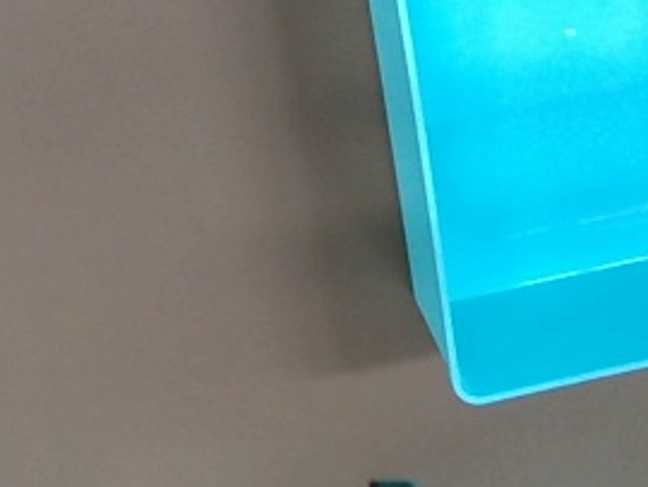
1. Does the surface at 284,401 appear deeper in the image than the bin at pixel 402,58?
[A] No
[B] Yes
B
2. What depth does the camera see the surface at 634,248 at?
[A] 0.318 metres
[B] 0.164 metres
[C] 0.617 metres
C
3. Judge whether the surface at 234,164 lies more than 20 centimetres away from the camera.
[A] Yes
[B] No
A
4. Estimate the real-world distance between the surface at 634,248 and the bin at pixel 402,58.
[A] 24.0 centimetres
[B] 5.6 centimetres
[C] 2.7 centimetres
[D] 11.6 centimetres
A
